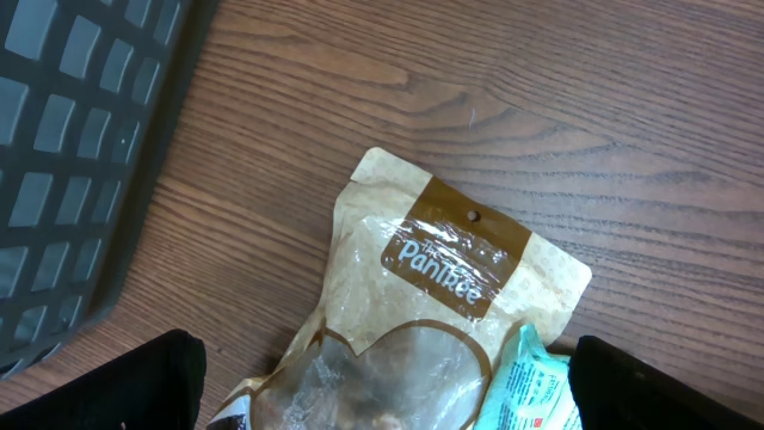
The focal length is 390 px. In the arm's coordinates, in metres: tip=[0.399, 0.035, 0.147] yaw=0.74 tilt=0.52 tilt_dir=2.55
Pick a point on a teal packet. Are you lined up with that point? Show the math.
Teal packet: at (529, 401)
Going straight down, the gripper lands at: (411, 284)
Offset right in the picture ≈ 0.064 m
Offset up in the picture ≈ -0.059 m
Picture right, in the arm's axes = (cos(yaw), sin(yaw)) = (cos(0.74), sin(0.74)) = (0.738, 0.674)
Picture up, in the arm's axes = (-sin(yaw), cos(yaw)) = (-0.674, 0.738)
Move = offset right × picture right + offset up × picture up = 0.064 × (0.738, 0.674) + (-0.059) × (-0.674, 0.738) = (0.087, 0.000) m
Target = tip + move = (0.399, 0.035) + (0.087, 0.000) = (0.486, 0.035) m
Distance to move = √(0.087² + 0.000²) = 0.087 m
Lined up (within 0.02 m)? 0.087 ≥ 0.02, so no
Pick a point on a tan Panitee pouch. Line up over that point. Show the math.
Tan Panitee pouch: at (444, 275)
Going straight down, the gripper lands at: (411, 284)
Offset right in the picture ≈ 0.019 m
Offset up in the picture ≈ 0.006 m
Picture right, in the arm's axes = (cos(yaw), sin(yaw)) = (cos(0.74), sin(0.74)) = (0.738, 0.674)
Picture up, in the arm's axes = (-sin(yaw), cos(yaw)) = (-0.674, 0.738)
Move = offset right × picture right + offset up × picture up = 0.019 × (0.738, 0.674) + 0.006 × (-0.674, 0.738) = (0.010, 0.017) m
Target = tip + move = (0.399, 0.035) + (0.010, 0.017) = (0.409, 0.052) m
Distance to move = √(0.010² + 0.017²) = 0.01972 m
Lined up to begin with (within 0.02 m)? 0.01972 < 0.02, so yes
